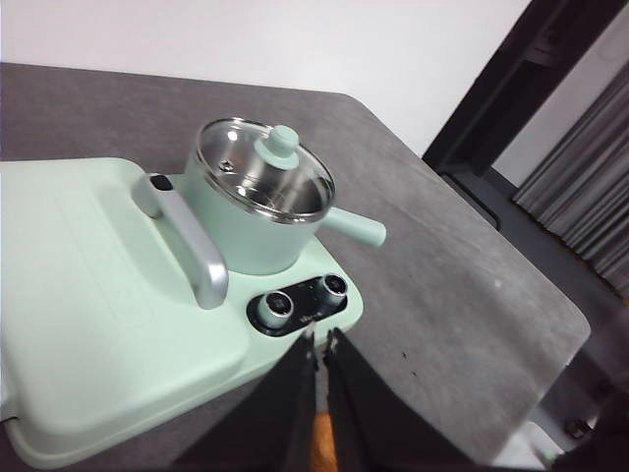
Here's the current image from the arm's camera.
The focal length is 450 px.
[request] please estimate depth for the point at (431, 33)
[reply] 121.0 centimetres
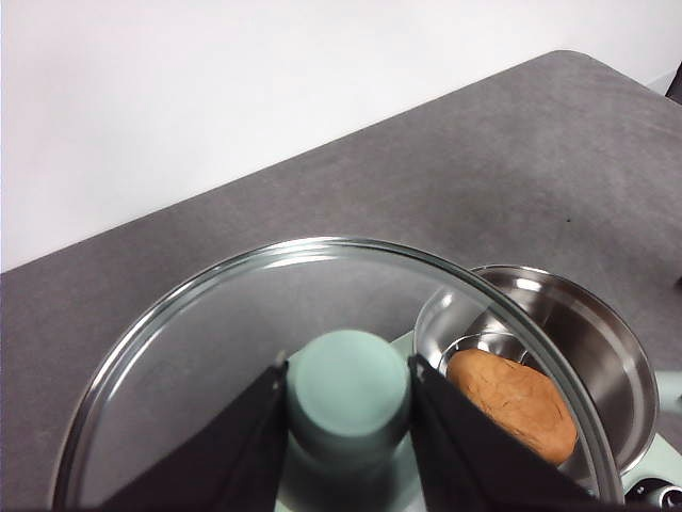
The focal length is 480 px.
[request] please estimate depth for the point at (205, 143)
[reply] 55.6 centimetres
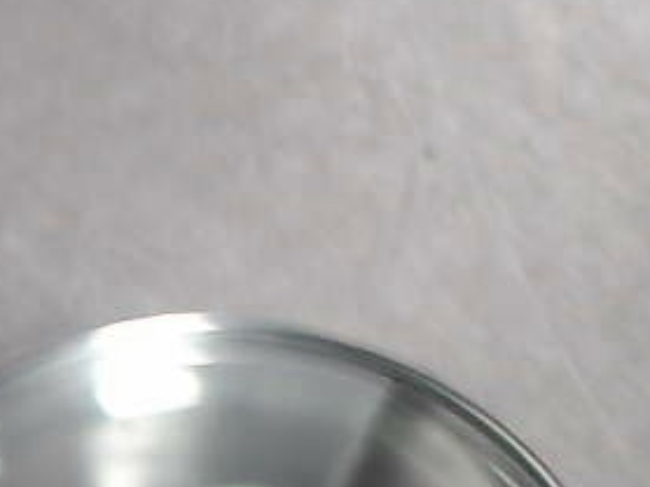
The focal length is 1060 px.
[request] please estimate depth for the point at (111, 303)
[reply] 41.9 centimetres
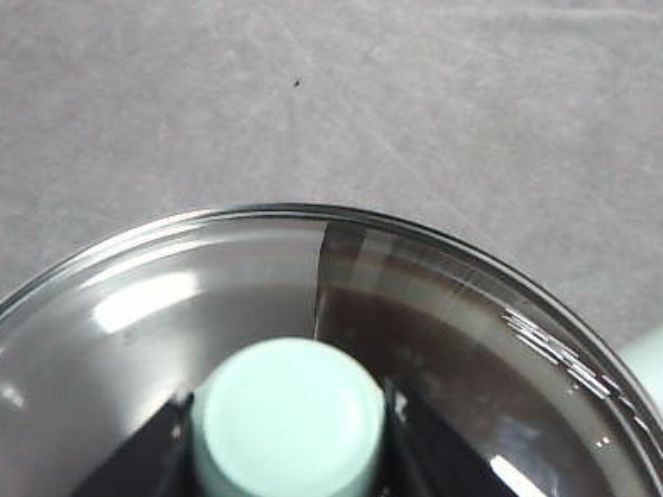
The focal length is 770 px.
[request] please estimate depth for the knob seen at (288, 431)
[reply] 10.8 centimetres
